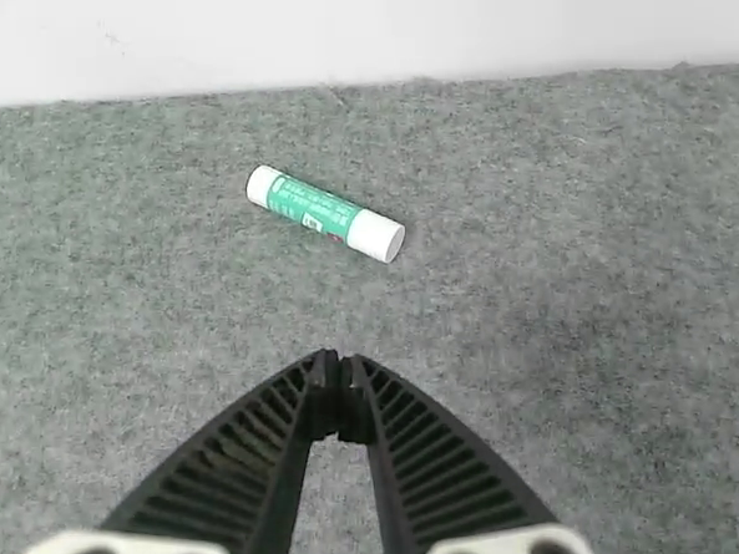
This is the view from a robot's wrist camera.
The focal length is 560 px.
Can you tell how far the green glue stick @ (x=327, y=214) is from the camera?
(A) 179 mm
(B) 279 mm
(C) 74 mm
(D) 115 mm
(B) 279 mm
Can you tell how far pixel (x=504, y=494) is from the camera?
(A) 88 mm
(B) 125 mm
(A) 88 mm
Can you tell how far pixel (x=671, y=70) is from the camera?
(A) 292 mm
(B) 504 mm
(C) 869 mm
(A) 292 mm
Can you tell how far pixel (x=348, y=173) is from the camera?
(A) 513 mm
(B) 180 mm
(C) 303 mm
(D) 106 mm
(C) 303 mm
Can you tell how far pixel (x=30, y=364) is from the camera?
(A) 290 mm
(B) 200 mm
(A) 290 mm
